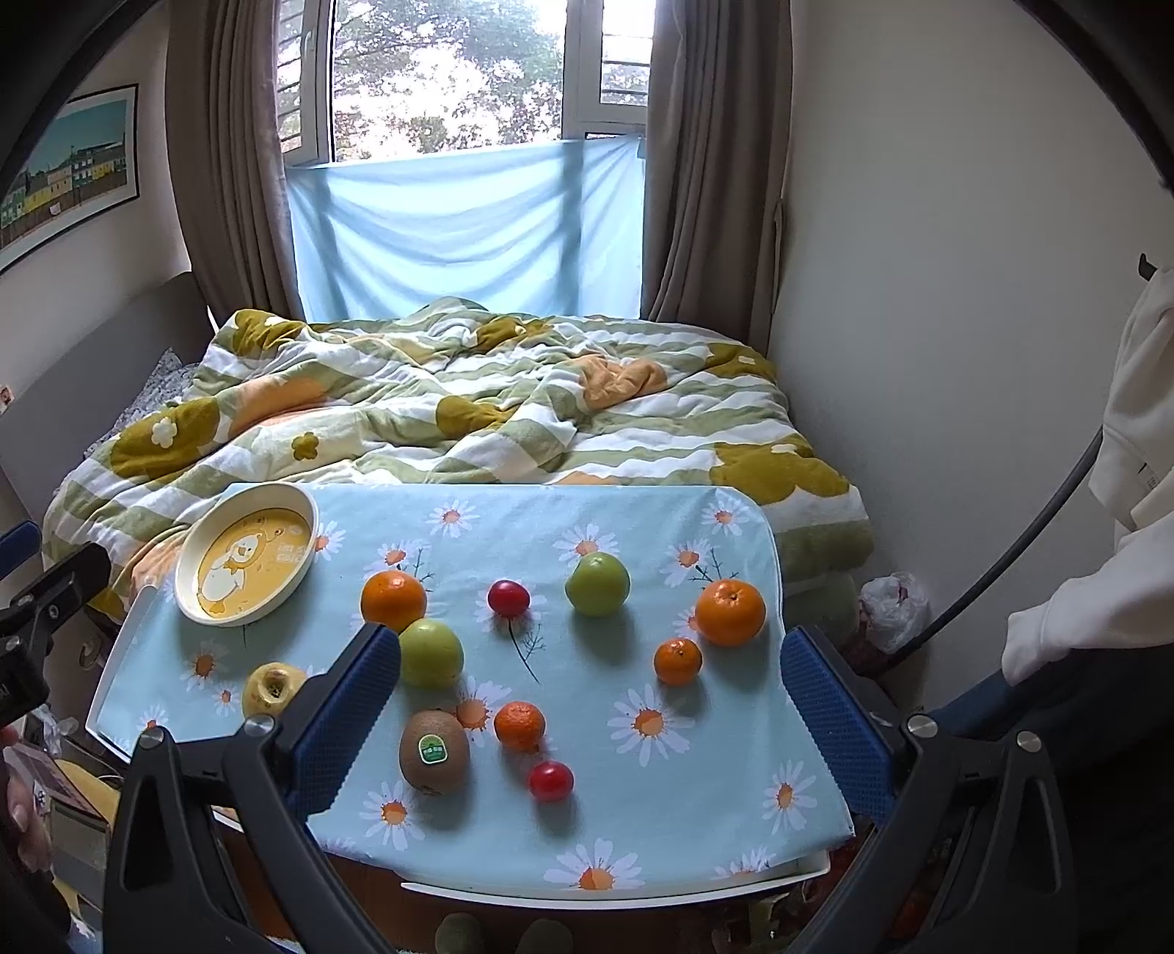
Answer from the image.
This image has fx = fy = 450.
If the fingers spread to 4 inches, is the green apple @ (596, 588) too wide for them? Reply YES or NO. Answer: NO.
Toward the light-blue daisy cloth @ (703, 783), how far does the green apple @ (596, 588) need to go in each camera direction: left/right, up/down, forward/back? Answer: Right: 3.0 inches, then down: 5.3 inches, then back: 3.3 inches.
